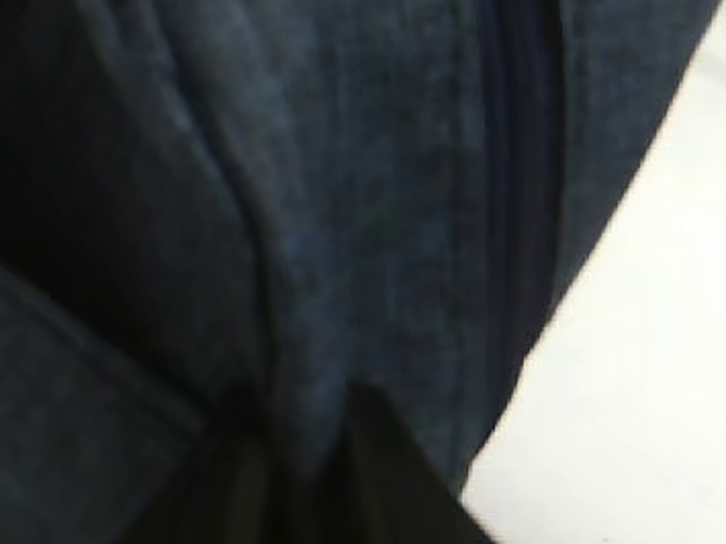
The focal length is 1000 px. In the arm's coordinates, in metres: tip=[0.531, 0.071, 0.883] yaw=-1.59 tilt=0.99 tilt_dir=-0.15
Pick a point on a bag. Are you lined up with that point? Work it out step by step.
Bag: pixel (142, 379)
Where the gripper would land if lowered vertically: (302, 463)
Gap right in the image: about -0.020 m
Gap up in the image: about 0.004 m
Image right, in the arm's axes = (cos(yaw), sin(yaw)) = (cos(-1.59), sin(-1.59)) = (-0.019, -1.000)
Image up, in the arm's axes = (-sin(yaw), cos(yaw)) = (1.000, -0.019)
Move = gap right * image right + gap up * image up = -0.020 * (-0.019, -1.000) + 0.004 * (1.000, -0.019) = (0.004, 0.020) m
New position = tip + move = (0.531, 0.071) + (0.004, 0.020) = (0.535, 0.091) m
Distance to move = sqrt(0.004^2 + 0.020^2) = 0.02040 m
Lined up (within 0.02 m)? 0.02040 >= 0.02, so no
